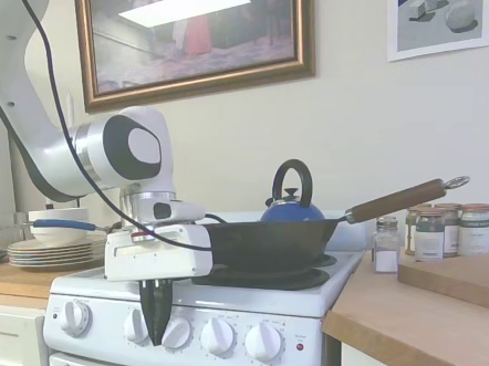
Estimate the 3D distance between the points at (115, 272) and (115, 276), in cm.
0.7
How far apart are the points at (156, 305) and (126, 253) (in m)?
0.097
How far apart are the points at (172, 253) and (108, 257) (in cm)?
14.1
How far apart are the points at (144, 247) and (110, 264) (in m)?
0.084
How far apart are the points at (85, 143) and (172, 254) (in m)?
0.187
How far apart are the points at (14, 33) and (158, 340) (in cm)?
42.9
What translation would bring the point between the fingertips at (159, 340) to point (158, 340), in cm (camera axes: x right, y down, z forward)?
-0.1, -0.3, -1.4
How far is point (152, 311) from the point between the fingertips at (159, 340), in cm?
4.5
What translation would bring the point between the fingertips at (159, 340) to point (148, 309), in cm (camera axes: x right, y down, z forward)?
-1.7, -4.6, 0.0
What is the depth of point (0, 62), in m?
0.506
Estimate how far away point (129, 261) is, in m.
0.672
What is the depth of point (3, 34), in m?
0.469
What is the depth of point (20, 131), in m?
0.570
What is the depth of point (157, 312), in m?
0.643
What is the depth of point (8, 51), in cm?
49.6
